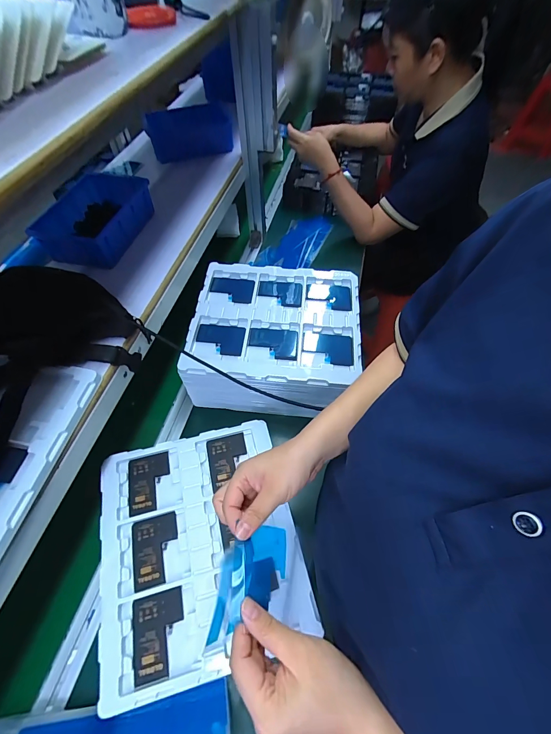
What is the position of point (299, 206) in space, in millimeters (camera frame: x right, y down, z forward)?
(72, -480, 978)

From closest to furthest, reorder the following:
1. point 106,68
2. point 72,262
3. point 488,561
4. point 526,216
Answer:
point 488,561 < point 526,216 < point 106,68 < point 72,262

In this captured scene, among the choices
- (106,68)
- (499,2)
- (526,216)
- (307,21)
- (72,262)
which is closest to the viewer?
(526,216)

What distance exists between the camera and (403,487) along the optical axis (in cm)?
22.5

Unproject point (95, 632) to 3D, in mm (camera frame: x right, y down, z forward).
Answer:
(-263, 388, 478)

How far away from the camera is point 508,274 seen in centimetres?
20.9

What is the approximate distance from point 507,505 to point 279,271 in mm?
599

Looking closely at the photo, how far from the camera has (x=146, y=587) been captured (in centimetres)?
45.4

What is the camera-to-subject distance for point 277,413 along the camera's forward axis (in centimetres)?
65.7

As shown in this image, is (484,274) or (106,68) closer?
(484,274)

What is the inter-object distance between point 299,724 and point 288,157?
1.379 metres

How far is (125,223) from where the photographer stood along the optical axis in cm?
58.1

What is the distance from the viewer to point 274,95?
28.02 inches

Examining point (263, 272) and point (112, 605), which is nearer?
point (112, 605)

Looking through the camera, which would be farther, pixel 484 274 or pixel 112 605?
pixel 112 605

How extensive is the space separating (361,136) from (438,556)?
123.8 centimetres

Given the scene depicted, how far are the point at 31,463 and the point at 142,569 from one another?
8.63 inches

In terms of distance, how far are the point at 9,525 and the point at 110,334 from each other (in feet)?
0.816

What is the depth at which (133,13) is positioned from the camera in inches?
19.34

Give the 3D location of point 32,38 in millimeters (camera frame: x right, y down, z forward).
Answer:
(-225, -304, 303)

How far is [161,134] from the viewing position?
0.733 metres

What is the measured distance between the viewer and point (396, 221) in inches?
34.58

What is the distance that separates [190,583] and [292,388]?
32.3 centimetres
